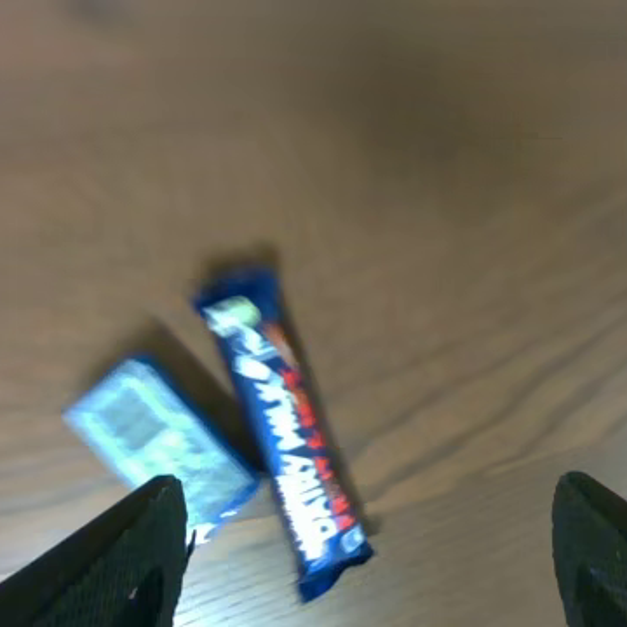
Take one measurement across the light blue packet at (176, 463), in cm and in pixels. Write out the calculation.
Physical span ≈ 8.1 cm
Opposite edges: (99, 381), (228, 518)
Apparent span = √((228 - 99)² + (518 - 381)²) = 188 px
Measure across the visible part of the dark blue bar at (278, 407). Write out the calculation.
Physical span ≈ 15.2 cm
Opposite edges: (229, 271), (339, 575)
Apparent span = √((339 - 229)² + (575 - 271)²) = 323 px
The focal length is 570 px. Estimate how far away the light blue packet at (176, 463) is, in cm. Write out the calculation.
Depth = focal length × physical span / apparent span = 570 × 8.1 / 188 = 24.6 cm
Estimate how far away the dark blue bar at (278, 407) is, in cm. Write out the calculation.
Depth = focal length × physical span / apparent span = 570 × 15.2 / 323 = 26.8 cm
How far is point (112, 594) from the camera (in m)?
0.07
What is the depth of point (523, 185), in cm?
30.2
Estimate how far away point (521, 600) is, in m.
0.28
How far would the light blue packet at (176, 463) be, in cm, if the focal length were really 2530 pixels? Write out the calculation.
Depth = focal length × physical span / apparent span = 2530 × 8.1 / 188 = 109.0 cm
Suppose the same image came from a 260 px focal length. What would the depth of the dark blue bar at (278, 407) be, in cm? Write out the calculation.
Depth = focal length × physical span / apparent span = 260 × 15.2 / 323 = 12.2 cm
